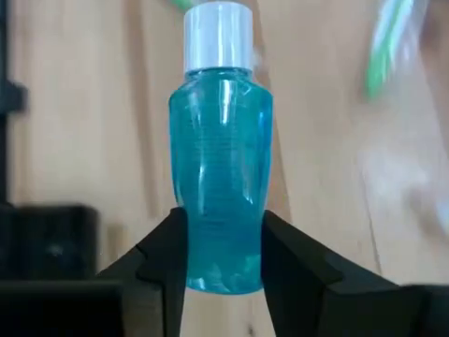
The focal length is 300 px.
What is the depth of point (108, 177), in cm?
23.6
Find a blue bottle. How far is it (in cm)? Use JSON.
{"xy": [219, 187], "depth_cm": 9.2}
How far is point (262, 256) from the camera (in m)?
0.093
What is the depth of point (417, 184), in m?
0.169
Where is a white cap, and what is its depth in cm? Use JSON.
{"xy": [218, 36], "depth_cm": 9.4}
